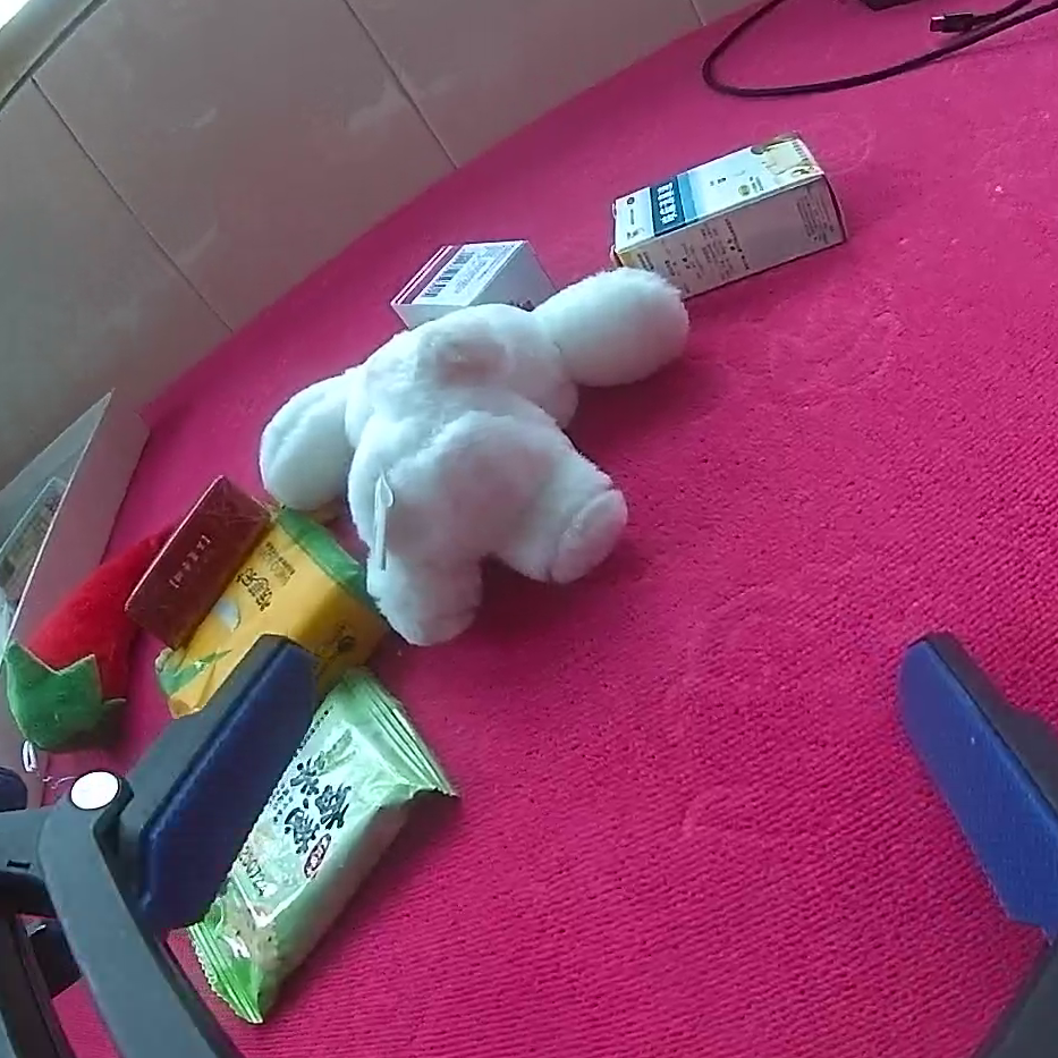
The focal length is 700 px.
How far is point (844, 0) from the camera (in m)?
0.352
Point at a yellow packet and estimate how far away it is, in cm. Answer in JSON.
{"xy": [296, 585], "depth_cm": 16.5}
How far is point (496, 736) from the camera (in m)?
0.143
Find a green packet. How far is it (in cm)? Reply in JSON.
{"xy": [360, 769], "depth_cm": 13.7}
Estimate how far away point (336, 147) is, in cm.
40.0
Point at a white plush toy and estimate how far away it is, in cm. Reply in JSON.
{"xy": [454, 457], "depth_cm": 13.7}
